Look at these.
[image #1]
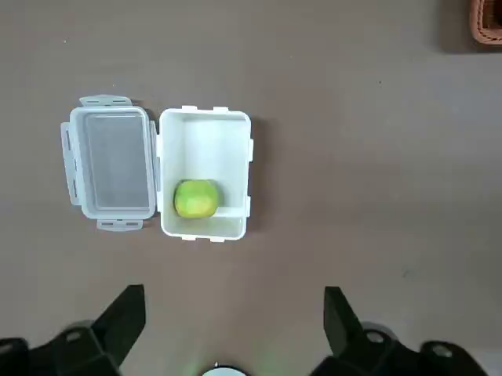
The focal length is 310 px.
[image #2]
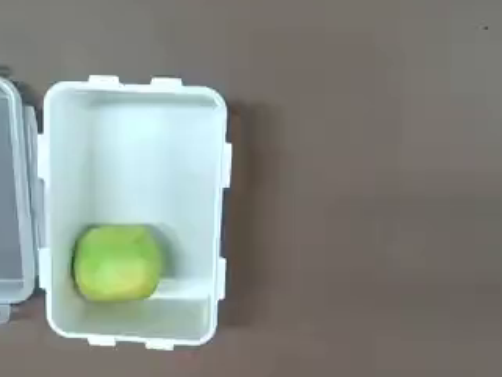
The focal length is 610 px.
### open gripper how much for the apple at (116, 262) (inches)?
approx. 3.1 in

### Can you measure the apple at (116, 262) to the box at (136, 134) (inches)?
approx. 5.3 in

